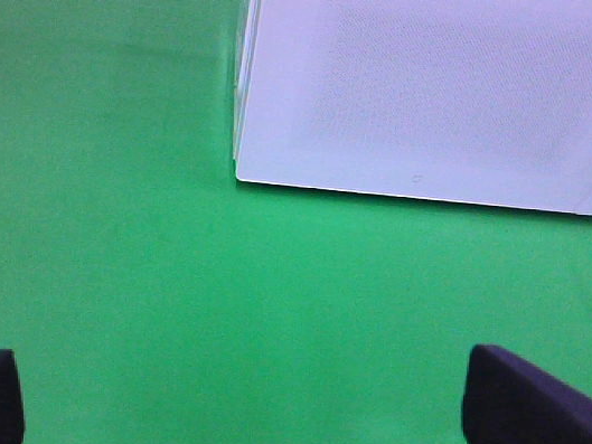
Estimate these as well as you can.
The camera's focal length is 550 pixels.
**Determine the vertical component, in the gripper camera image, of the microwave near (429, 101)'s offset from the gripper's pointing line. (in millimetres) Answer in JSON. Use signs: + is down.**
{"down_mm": -19}

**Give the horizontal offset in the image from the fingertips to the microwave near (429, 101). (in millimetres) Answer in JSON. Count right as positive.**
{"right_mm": 157}

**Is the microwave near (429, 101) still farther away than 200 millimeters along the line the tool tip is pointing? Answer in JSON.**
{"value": true}

